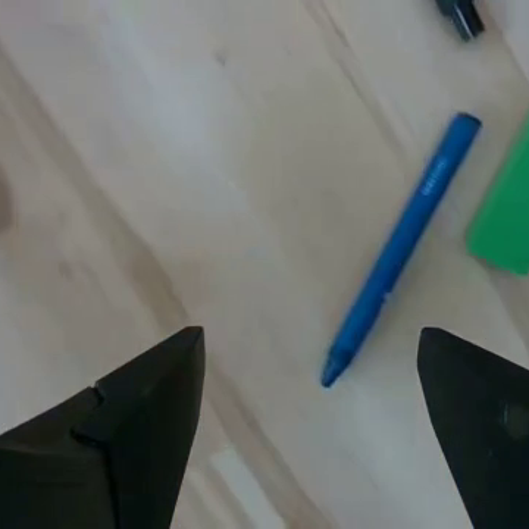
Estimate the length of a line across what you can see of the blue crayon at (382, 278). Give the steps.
Actual span ~ 9.2 cm
Edges: (324, 387), (470, 115)
Span in the image = sqrt((470 - 324)**2 + (387 - 115)**2) = 309 px
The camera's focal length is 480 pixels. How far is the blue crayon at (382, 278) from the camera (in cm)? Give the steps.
Depth = focal length * actual span / span in the image = 480 * 9.2 / 309 = 14.3 cm
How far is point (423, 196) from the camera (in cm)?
14.0
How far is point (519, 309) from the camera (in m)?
0.145
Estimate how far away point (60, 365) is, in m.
0.150
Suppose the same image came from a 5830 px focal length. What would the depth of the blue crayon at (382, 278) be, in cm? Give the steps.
Depth = focal length * actual span / span in the image = 5830 * 9.2 / 309 = 173.6 cm
